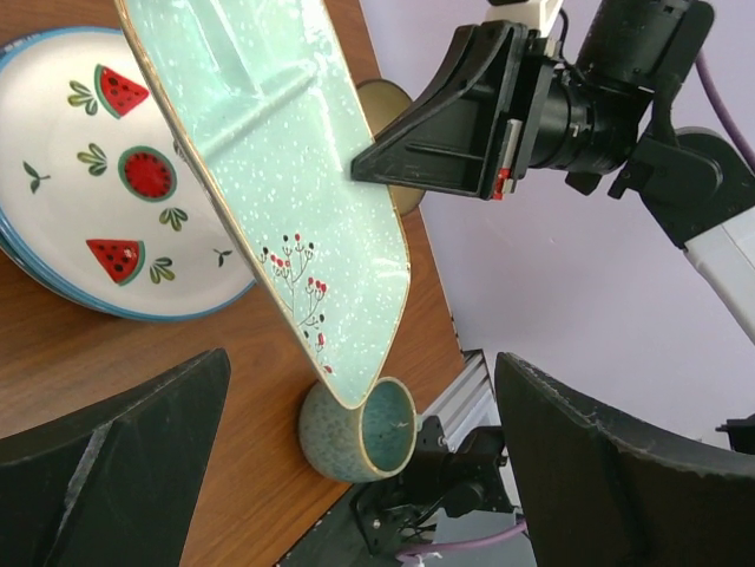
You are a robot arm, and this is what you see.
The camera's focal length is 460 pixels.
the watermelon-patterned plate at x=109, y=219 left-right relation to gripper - Left.
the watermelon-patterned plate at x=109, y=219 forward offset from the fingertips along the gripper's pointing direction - 15.6 cm.
